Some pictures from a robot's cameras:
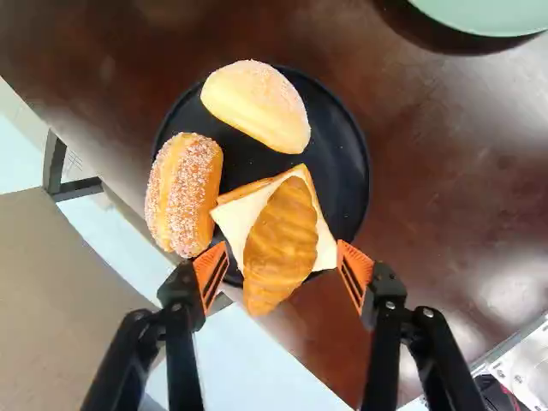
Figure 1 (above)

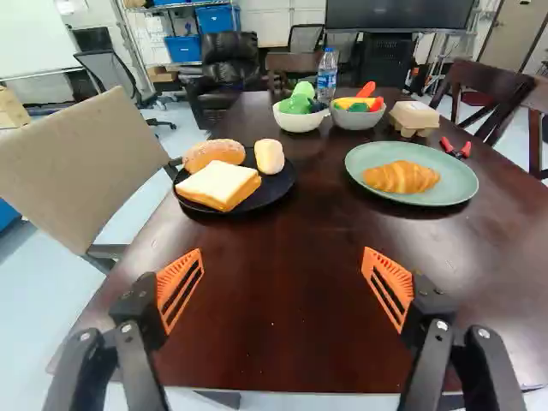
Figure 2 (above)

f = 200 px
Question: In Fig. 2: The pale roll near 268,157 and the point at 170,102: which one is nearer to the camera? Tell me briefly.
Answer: The pale roll near 268,157 is in front.

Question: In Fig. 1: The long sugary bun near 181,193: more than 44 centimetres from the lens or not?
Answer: no

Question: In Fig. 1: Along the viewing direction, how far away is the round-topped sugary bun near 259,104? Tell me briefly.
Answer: 17.5 centimetres, roughly.

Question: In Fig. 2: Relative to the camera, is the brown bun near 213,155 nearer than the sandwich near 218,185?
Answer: no

